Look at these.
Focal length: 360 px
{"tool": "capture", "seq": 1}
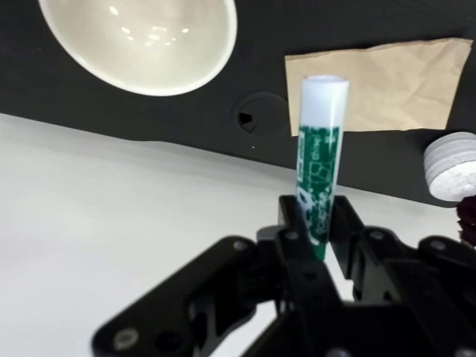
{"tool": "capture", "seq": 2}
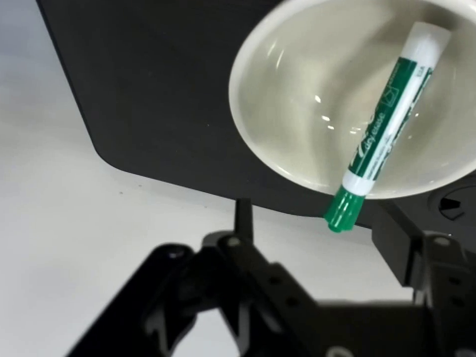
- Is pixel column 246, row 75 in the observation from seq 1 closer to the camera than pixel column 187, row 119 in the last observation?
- No
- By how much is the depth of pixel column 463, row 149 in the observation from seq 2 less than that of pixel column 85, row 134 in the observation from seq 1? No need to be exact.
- 0.36 m
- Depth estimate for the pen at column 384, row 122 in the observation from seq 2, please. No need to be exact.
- About 0.18 m
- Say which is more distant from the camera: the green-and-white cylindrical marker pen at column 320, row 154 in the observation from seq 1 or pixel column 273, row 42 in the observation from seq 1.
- Pixel column 273, row 42 in the observation from seq 1
